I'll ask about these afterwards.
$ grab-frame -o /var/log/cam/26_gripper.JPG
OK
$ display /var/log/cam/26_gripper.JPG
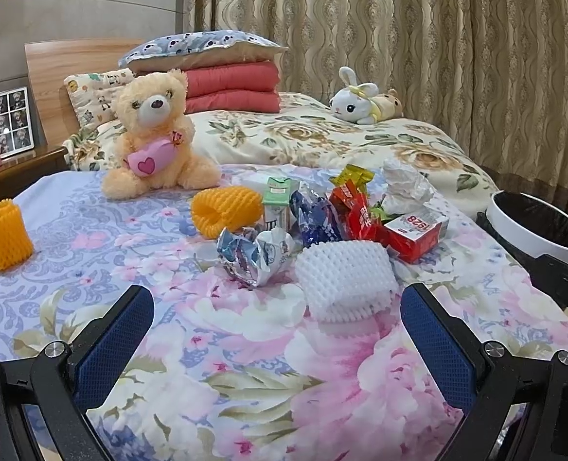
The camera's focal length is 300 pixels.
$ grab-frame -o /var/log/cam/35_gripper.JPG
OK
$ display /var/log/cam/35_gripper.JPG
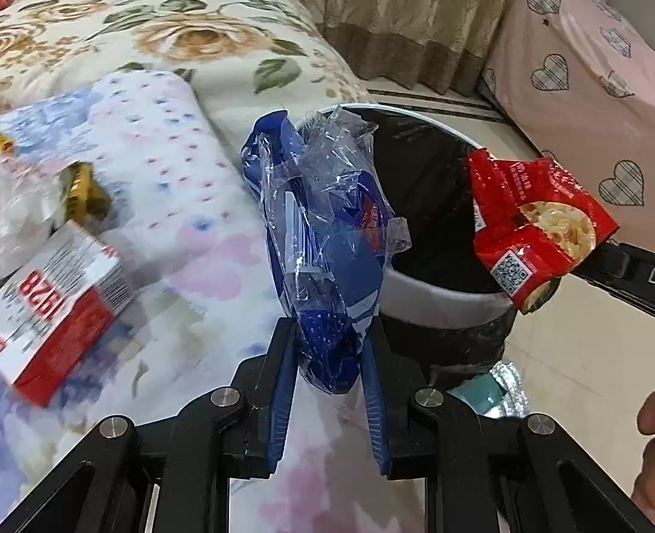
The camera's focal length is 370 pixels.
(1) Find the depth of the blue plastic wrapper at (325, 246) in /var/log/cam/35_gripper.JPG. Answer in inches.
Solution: about 4.2 inches
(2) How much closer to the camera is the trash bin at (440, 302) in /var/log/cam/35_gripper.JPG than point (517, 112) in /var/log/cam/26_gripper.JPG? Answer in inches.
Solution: 43.8 inches
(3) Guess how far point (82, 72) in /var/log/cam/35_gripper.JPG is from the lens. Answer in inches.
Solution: about 13.2 inches
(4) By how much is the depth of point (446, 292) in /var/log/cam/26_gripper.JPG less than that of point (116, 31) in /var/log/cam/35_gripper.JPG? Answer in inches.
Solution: 4.0 inches
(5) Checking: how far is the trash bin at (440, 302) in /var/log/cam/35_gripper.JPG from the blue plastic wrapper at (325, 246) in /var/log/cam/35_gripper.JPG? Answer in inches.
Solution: about 3.9 inches
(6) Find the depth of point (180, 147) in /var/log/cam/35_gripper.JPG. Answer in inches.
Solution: about 10.6 inches
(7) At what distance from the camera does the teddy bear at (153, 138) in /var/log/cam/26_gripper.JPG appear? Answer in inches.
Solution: about 16.9 inches
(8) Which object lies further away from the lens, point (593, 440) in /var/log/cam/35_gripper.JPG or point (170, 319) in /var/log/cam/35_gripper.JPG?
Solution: point (593, 440) in /var/log/cam/35_gripper.JPG
